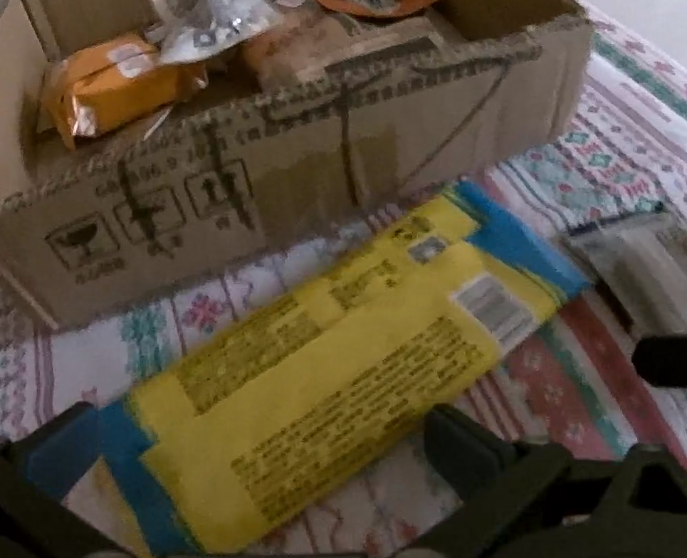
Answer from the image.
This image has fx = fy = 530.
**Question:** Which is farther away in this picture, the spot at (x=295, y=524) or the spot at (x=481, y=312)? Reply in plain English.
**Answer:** As for the spot at (x=295, y=524) and the spot at (x=481, y=312), the farther away is the spot at (x=481, y=312).

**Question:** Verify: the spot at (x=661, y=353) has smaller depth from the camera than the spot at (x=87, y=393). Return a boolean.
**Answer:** true

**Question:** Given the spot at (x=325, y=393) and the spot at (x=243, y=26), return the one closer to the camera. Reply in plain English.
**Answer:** Looking at the spot at (x=325, y=393) and the spot at (x=243, y=26), what sits nearer the lens is the spot at (x=325, y=393).

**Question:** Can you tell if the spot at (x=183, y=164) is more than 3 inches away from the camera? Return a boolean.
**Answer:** true

